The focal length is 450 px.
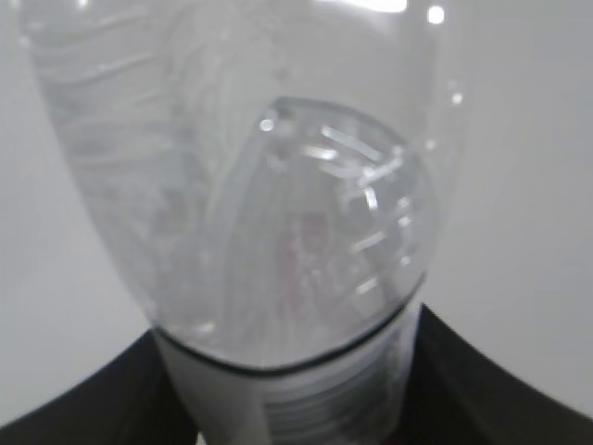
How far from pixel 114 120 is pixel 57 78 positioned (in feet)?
0.16

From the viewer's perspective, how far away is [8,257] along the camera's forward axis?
0.30m

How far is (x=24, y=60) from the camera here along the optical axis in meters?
0.33

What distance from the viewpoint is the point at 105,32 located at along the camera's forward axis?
1.062 ft

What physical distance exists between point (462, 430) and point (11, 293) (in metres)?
0.31

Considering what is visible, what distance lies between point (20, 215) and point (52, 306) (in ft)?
0.22

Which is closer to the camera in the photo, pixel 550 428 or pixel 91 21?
pixel 550 428

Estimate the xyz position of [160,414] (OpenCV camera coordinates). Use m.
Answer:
(-0.023, 0.034, 0.075)

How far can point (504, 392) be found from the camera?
2.79 inches

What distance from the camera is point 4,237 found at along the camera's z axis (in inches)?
12.01

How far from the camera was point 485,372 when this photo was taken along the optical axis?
0.08 m

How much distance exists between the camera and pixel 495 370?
78mm

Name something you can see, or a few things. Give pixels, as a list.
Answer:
- bottle [259, 185]

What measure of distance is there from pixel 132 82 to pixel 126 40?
2.9cm

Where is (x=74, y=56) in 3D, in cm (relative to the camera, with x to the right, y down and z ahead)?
(-15.9, -10.6, 32.5)

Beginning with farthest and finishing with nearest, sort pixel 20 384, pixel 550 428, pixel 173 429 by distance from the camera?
pixel 20 384
pixel 173 429
pixel 550 428

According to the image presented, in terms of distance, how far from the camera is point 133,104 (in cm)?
32.9

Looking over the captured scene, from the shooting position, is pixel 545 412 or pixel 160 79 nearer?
pixel 545 412
